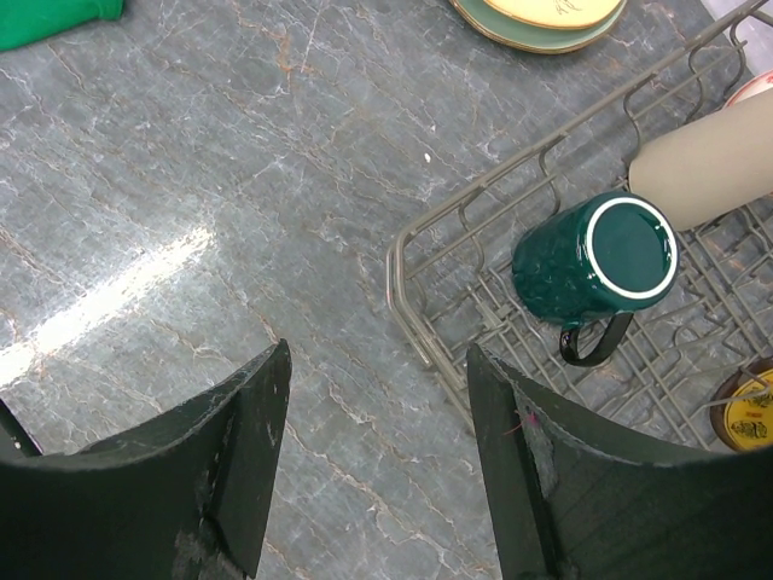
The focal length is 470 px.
- Would the beige cup be right of centre in a horizontally flipped copy of this image?
= no
- Sorting detections by x ascending, would the yellow patterned plate at column 742, row 422 come after or before an object sitting exactly at the image centre?
= after
- Camera's-eye view: which sideways move, right or left, would carry the gripper clear of the green mug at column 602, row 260?
= left
- If this photo were rotated 180 degrees, would the beige cup end up left of centre?
= yes
- Cropping away the half of the image without the green mug, which half would be kept, right or left?
= right
- Is a small rightward camera yaw a good way to centre the yellow patterned plate at column 742, row 422?
= yes
